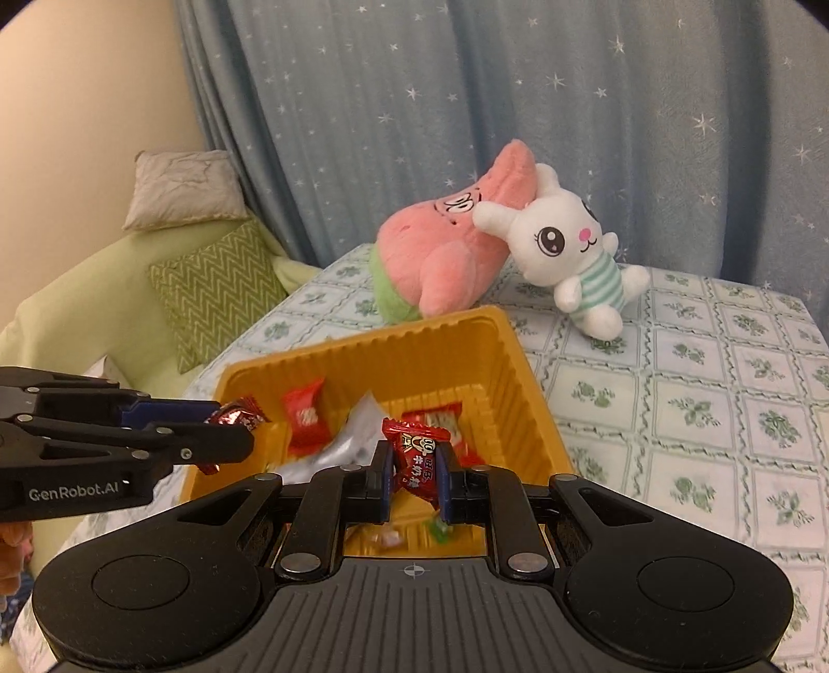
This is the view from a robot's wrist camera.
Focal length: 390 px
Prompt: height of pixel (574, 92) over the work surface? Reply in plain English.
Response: Pixel (574, 92) is 24.7 cm above the work surface.

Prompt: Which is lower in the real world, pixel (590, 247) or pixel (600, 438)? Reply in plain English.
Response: Of pixel (590, 247) and pixel (600, 438), pixel (600, 438) is lower.

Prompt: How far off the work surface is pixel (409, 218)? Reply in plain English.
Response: Measured up from the work surface, pixel (409, 218) is at 12.5 cm.

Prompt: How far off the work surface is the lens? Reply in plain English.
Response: The camera is 25.3 cm above the work surface.

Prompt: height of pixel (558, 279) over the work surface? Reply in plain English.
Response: Pixel (558, 279) is 6.6 cm above the work surface.

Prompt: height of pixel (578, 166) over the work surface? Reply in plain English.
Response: Pixel (578, 166) is 11.6 cm above the work surface.

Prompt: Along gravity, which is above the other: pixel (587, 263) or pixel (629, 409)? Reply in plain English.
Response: The one that's higher is pixel (587, 263).

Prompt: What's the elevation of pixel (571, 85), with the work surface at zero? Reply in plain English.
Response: Pixel (571, 85) is 25.8 cm above the work surface.

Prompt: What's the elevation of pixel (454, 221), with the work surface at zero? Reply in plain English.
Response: Relative to the work surface, the height of pixel (454, 221) is 11.7 cm.

